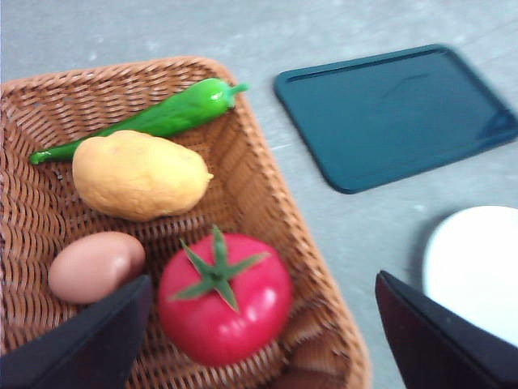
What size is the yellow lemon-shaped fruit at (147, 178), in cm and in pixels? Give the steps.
Actual size ≈ 9.1 cm
Edges: (73, 161), (204, 192)
Size in pixels = √((204 - 73)² + (192 - 161)²) = 135 px
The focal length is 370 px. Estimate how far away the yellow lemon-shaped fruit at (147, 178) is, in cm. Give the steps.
Distance from the camera = focal length · actual size / size in pixels = 370 · 9.1 / 135 = 24.9 cm
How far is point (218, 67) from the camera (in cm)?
32.1
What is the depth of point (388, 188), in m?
0.361
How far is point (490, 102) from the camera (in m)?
0.446
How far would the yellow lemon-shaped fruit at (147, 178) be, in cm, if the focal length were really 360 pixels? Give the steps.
Distance from the camera = focal length · actual size / size in pixels = 360 · 9.1 / 135 = 24.3 cm
